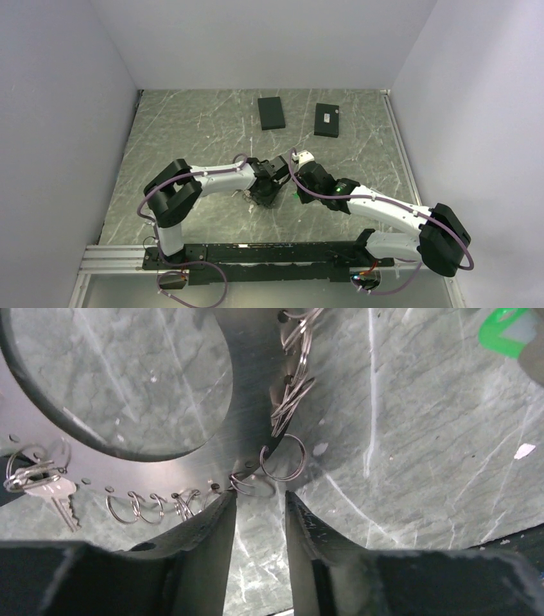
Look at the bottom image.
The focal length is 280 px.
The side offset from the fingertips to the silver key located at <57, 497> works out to 11.3 cm left.
